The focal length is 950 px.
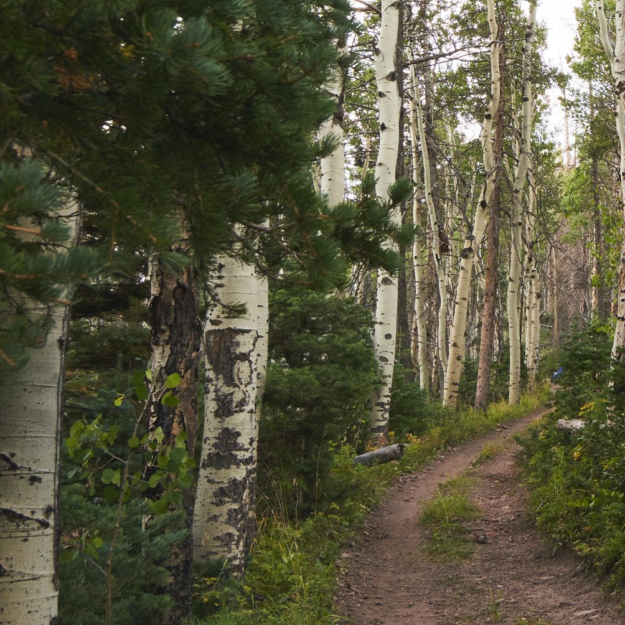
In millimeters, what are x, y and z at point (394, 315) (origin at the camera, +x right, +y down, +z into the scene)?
(1226, 5, 14089)

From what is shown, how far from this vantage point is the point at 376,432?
47.0ft

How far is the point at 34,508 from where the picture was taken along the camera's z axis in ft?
8.25

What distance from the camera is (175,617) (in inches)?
230

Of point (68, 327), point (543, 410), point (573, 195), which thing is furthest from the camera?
point (573, 195)

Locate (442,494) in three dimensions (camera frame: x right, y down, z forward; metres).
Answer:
(1.52, 2.09, 11.32)

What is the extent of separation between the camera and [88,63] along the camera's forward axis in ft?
5.58

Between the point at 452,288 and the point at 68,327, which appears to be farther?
the point at 452,288

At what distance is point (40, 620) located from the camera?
2559 millimetres

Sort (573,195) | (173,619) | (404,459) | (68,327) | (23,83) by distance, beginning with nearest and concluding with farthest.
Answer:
1. (23,83)
2. (68,327)
3. (173,619)
4. (404,459)
5. (573,195)

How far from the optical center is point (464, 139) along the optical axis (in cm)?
2945

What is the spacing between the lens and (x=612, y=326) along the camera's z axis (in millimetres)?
13937

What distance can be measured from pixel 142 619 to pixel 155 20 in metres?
4.63

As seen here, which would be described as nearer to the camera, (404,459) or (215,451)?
(215,451)

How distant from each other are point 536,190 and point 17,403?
1154 inches

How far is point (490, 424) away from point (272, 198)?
17.0 meters

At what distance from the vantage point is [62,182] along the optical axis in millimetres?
1848

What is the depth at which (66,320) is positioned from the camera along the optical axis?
2.78m

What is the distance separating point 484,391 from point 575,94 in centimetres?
1179

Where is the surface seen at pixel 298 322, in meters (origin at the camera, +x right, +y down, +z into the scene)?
(-0.15, 0.08, 10.47)

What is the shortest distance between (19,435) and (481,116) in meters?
24.0

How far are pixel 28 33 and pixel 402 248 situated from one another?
142 cm

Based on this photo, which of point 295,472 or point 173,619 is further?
point 295,472
